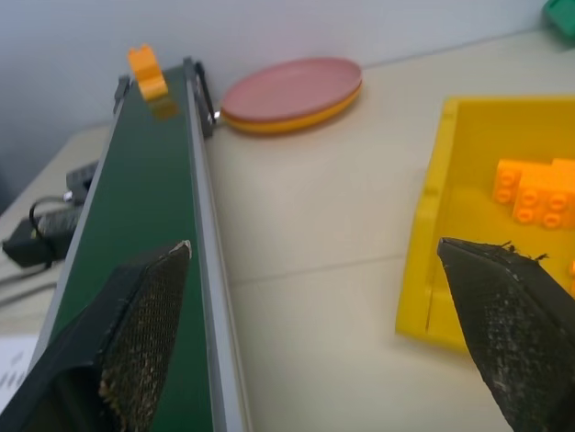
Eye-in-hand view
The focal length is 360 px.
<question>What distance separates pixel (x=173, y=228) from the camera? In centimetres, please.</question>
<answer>approx. 25 centimetres</answer>
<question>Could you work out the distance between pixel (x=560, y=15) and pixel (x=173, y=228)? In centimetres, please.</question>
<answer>approx. 60 centimetres</answer>
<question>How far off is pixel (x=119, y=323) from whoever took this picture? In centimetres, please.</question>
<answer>approx. 6 centimetres</answer>
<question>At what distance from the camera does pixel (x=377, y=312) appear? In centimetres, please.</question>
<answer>approx. 25 centimetres</answer>
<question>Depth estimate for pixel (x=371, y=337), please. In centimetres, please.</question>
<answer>approx. 23 centimetres</answer>
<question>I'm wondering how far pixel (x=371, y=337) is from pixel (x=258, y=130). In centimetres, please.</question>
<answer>approx. 33 centimetres</answer>
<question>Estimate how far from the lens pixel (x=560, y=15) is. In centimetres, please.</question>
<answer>approx. 51 centimetres</answer>
